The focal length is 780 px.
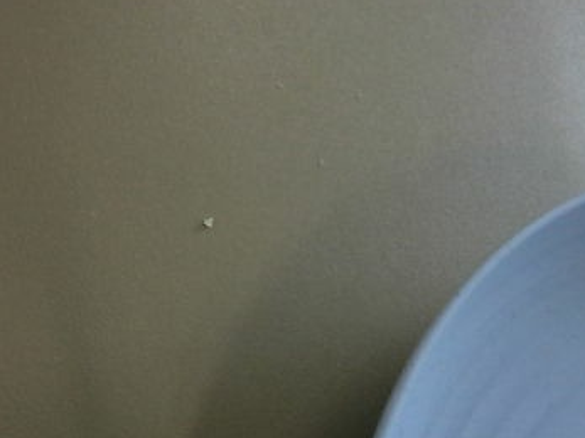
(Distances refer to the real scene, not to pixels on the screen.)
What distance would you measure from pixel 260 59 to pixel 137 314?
76 mm

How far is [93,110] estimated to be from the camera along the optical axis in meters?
0.19

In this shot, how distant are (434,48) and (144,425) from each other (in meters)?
0.14

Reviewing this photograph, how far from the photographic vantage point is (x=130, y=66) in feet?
0.64

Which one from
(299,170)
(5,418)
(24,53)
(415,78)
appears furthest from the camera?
(415,78)

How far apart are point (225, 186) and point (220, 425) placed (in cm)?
5.8

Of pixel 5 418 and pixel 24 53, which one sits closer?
pixel 5 418

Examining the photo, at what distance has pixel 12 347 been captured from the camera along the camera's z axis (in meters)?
0.17

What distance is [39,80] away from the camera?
184 millimetres

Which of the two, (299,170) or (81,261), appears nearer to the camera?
(81,261)

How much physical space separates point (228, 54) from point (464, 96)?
7.3 cm

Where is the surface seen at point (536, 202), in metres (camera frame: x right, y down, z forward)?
(0.072, -0.005, 0.233)

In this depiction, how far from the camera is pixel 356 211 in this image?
208 millimetres

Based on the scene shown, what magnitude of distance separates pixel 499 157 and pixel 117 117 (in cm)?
11.2

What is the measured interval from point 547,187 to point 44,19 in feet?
0.49

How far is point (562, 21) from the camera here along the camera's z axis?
0.839 ft

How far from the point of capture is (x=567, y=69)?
251mm

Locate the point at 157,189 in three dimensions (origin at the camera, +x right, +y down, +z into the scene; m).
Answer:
(-0.032, -0.007, 0.188)

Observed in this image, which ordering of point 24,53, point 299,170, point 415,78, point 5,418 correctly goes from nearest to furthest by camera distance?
1. point 5,418
2. point 24,53
3. point 299,170
4. point 415,78

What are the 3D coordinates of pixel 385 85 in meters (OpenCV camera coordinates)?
(0.026, -0.038, 0.222)

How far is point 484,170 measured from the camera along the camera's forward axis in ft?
0.75

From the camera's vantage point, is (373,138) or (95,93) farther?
(373,138)

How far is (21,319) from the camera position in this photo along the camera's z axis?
169 mm
